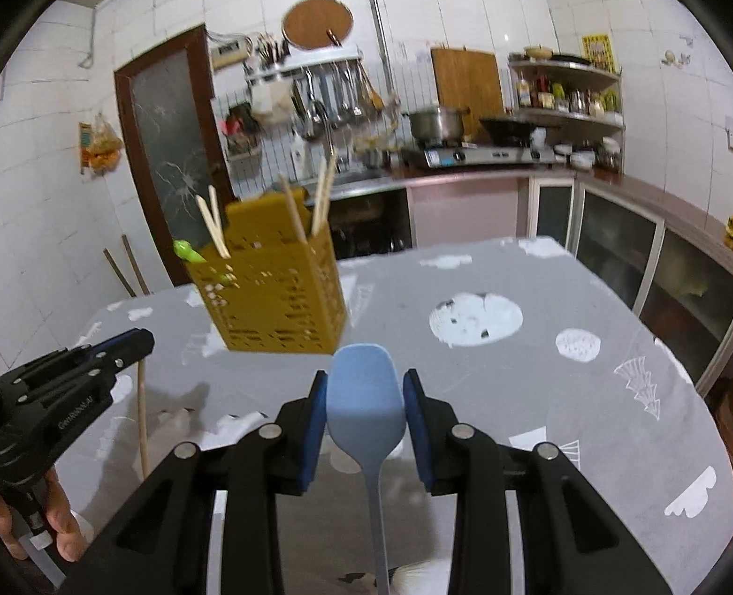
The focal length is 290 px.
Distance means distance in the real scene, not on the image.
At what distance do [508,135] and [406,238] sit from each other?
29.45 inches

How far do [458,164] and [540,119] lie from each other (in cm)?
93.2

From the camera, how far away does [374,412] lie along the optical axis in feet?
0.328

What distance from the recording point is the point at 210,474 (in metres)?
0.058

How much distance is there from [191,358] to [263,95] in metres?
1.263

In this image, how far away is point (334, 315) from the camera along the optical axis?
1.041 feet

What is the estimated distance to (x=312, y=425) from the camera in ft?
0.269

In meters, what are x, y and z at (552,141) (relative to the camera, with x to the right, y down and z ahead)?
(1.222, -1.032, 1.410)

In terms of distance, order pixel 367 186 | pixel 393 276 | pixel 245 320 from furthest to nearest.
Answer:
1. pixel 367 186
2. pixel 393 276
3. pixel 245 320

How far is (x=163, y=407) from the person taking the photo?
262mm

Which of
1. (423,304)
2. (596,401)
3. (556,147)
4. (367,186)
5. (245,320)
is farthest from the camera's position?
(556,147)

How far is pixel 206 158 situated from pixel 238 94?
0.401m

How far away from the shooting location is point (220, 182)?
1.365m

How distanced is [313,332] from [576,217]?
4.788 ft

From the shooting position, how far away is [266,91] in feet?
3.393

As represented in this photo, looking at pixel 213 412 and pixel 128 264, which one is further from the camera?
pixel 128 264

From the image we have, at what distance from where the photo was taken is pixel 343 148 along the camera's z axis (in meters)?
1.350

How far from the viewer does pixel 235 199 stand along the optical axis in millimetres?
1437

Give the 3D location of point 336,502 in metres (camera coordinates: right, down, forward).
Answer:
(-0.022, 0.151, 0.173)

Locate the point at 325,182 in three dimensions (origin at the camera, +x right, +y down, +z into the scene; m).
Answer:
(-0.044, -0.123, 0.290)

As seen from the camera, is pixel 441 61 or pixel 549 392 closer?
pixel 549 392

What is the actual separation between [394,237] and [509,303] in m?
1.052

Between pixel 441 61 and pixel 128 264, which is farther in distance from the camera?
pixel 128 264
